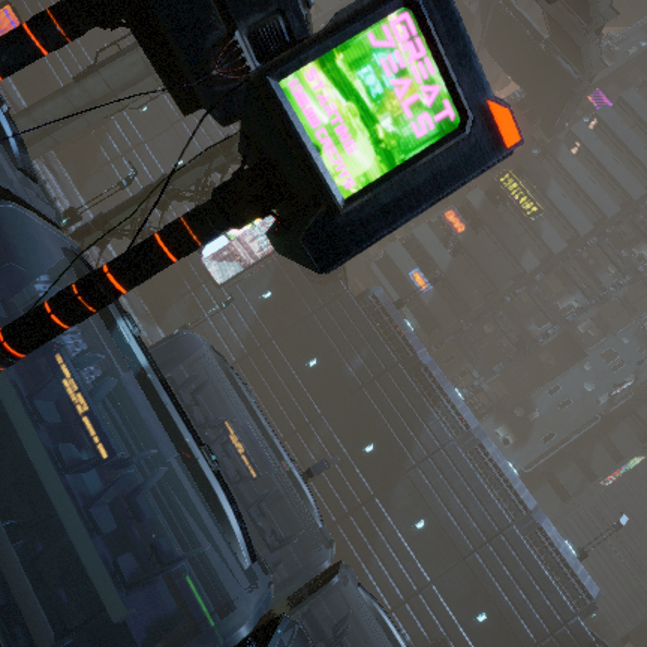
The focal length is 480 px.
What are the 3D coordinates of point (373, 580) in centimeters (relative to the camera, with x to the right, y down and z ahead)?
(305, 1542, 2791)

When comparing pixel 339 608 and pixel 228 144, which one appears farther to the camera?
pixel 339 608

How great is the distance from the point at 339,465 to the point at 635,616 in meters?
27.9

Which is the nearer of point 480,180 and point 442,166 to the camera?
point 442,166

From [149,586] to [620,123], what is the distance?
52.5m

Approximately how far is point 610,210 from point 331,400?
31.4m

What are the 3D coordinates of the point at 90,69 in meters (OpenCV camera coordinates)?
(-10.33, -11.29, 22.66)

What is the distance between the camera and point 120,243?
35.2 metres

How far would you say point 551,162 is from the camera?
44.0 m

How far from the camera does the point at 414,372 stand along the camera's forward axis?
102 feet

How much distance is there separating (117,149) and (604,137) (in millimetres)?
42253

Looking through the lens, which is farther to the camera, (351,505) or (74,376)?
(351,505)

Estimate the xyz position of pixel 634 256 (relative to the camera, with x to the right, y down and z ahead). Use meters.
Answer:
(29.39, -6.24, 43.82)

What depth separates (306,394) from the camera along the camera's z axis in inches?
1219

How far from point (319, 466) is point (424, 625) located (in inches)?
632

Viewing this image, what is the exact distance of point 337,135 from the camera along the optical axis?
9.05 feet

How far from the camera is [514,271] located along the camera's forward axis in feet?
137

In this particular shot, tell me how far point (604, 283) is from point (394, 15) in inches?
1897

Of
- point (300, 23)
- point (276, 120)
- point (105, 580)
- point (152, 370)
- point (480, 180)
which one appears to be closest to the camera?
point (276, 120)

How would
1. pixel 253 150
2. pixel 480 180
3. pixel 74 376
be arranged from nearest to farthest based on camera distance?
pixel 253 150
pixel 74 376
pixel 480 180

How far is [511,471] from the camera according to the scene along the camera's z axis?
29.4 metres

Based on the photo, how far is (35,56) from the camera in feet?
14.9

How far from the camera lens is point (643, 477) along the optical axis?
37551 mm
